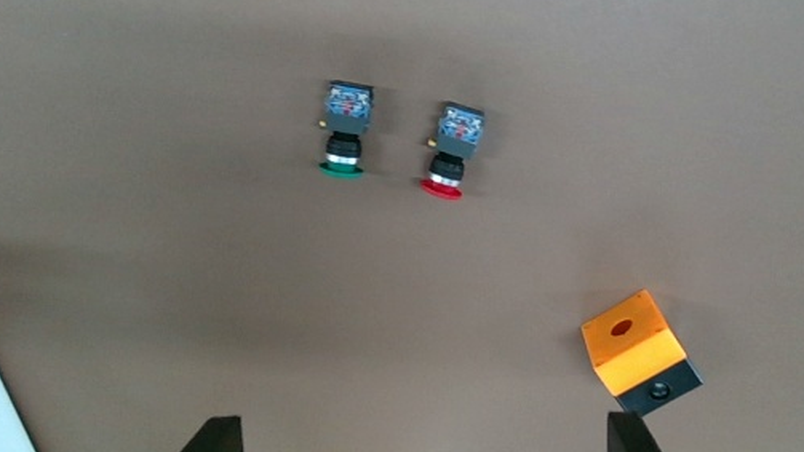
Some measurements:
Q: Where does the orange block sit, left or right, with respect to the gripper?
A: Right, no doubt.
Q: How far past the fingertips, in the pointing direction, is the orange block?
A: About 34.2cm along the axis.
